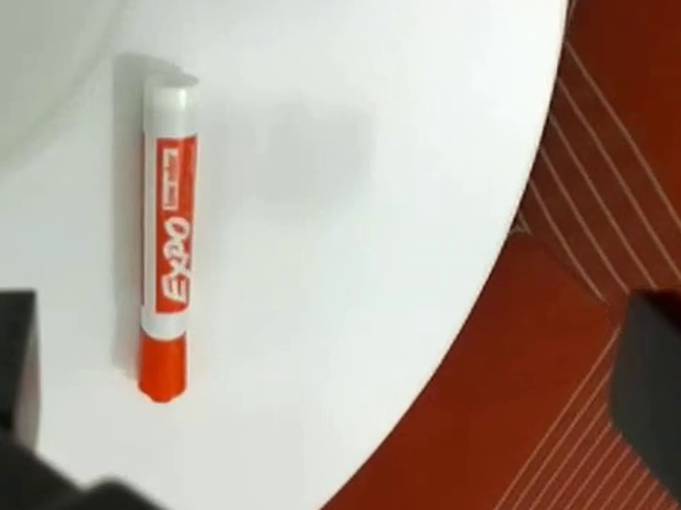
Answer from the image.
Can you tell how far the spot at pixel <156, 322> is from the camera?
Somewhere near 366 mm.

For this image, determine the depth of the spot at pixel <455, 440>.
That's 820 mm.

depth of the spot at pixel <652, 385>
The camera is 161 mm from the spot at pixel <652, 385>.

